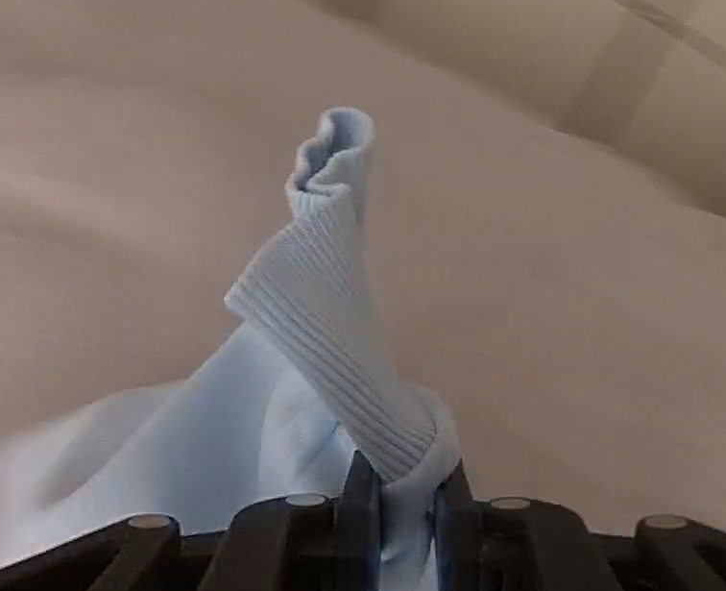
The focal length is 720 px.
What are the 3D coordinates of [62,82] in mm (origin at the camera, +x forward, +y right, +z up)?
(520, -241, 169)

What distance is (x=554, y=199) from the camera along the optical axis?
82.6 cm

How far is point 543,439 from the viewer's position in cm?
49.6

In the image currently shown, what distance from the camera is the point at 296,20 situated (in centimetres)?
95.9

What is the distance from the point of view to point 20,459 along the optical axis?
29.8 centimetres

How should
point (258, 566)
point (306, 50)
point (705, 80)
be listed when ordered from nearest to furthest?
point (258, 566)
point (306, 50)
point (705, 80)

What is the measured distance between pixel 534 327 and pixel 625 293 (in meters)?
0.180

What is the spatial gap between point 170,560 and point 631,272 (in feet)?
2.468

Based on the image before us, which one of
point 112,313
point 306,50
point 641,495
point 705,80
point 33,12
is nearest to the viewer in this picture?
point 112,313

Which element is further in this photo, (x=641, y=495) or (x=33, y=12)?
(x=33, y=12)

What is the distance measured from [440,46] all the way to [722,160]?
0.849m

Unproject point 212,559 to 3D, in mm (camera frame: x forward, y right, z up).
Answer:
(87, -20, -34)

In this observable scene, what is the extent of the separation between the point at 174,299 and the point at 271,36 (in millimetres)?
559

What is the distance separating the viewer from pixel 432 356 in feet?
1.654

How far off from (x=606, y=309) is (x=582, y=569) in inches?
24.85

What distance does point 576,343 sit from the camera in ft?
1.999

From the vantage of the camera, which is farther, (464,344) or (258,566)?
(464,344)

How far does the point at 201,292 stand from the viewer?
1.377ft

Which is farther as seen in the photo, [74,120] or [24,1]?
[24,1]

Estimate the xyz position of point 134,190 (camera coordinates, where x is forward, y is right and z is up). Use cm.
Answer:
(44.4, -14.8, 6.7)

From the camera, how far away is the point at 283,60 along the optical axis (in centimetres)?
81.4

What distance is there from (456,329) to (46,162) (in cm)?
32.2

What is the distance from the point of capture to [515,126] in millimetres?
975
